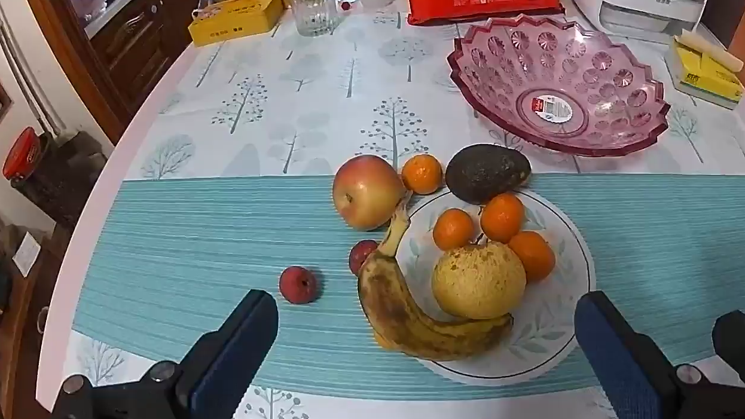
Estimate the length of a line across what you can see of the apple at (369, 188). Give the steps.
True span ≈ 6.5 cm
Opposite edges: (339, 213), (394, 169)
Apparent span = sqrt((394 - 339)^2 + (213 - 169)^2) = 70 px
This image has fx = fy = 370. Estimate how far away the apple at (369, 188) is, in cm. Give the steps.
Distance from the camera = focal length * true span / apparent span = 370 * 6.5 / 70 = 34.4 cm
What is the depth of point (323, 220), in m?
0.364
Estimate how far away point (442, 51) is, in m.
0.535
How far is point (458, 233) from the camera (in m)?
0.316
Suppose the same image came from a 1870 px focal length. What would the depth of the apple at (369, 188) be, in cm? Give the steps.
Distance from the camera = focal length * true span / apparent span = 1870 * 6.5 / 70 = 173.6 cm
